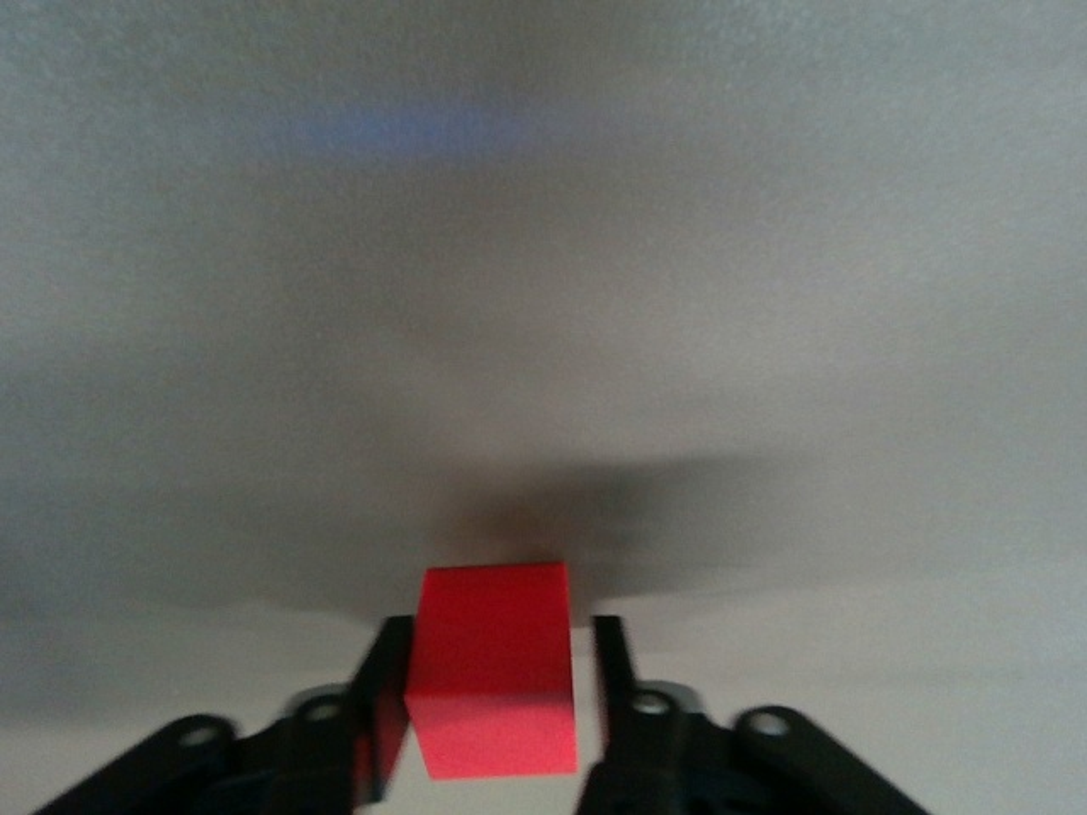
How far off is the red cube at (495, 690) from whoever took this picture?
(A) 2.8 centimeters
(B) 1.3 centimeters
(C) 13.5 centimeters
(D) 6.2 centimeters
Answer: (C)
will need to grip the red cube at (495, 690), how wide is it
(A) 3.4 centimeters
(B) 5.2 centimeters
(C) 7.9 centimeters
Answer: (A)
